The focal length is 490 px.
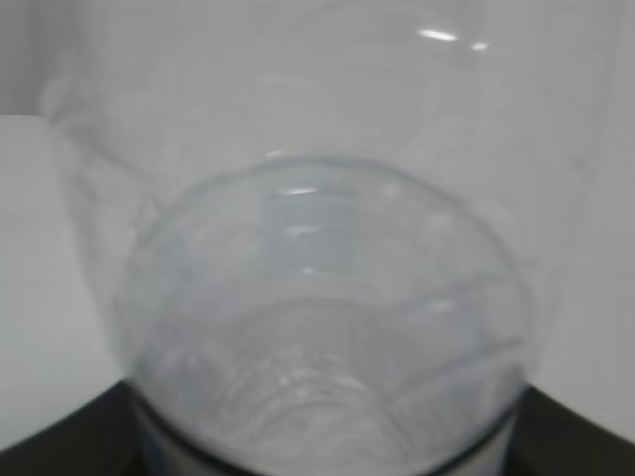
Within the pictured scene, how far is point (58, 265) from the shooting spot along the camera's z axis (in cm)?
49.1

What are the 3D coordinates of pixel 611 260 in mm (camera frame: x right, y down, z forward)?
(196, 27, 329)

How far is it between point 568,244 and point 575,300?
0.131ft

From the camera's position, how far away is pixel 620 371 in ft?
1.08

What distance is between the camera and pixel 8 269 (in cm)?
48.0

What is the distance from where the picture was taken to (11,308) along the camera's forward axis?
44.9 cm

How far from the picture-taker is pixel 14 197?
0.53 metres

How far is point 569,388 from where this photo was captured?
1.155 ft

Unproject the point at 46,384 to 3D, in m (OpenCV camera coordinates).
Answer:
(-0.221, 0.133, 0.397)

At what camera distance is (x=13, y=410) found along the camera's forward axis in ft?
1.22

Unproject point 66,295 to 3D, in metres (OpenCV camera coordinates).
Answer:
(-0.245, 0.073, 0.475)

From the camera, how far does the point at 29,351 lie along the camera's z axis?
1.373 ft

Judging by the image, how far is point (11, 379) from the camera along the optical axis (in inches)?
15.36
